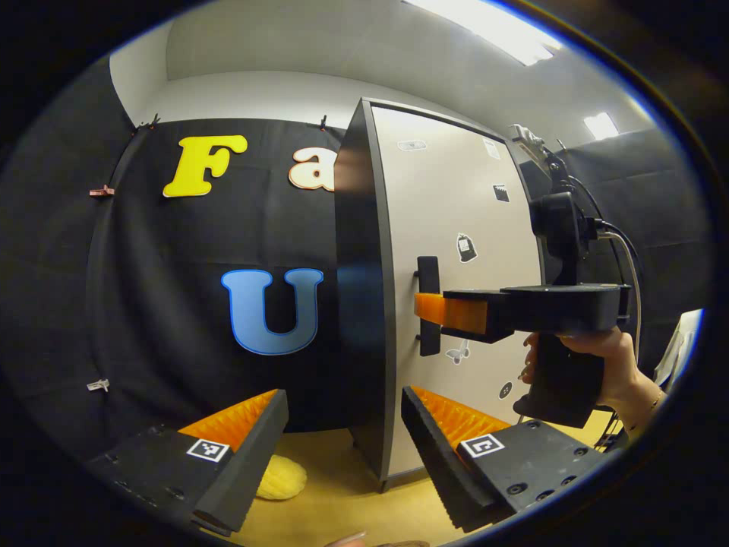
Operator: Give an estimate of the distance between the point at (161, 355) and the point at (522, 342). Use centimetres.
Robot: 100.8 centimeters
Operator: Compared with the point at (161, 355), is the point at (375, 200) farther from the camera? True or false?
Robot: false
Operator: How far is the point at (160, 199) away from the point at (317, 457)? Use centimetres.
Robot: 109.6 centimeters
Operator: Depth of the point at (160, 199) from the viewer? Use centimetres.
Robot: 58.1 centimeters
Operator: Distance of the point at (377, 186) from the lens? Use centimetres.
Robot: 34.7 centimeters
